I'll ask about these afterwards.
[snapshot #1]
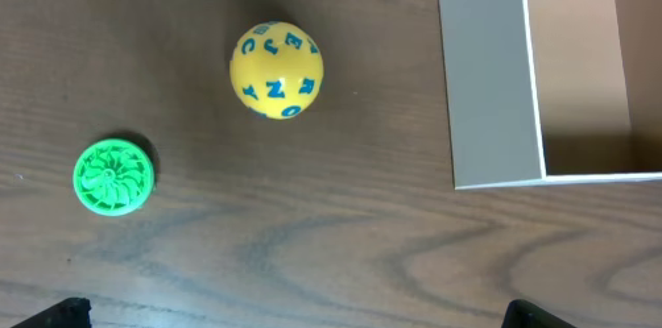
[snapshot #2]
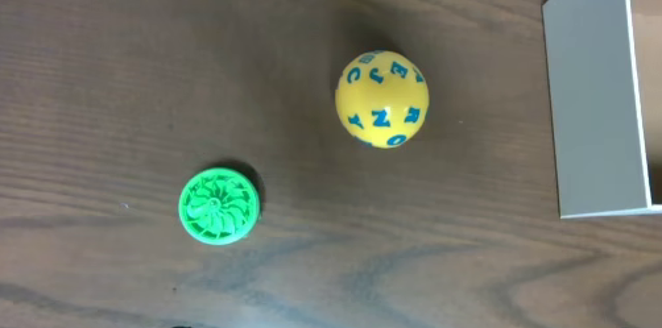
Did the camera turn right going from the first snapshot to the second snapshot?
No
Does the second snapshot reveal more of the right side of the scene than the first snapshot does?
No
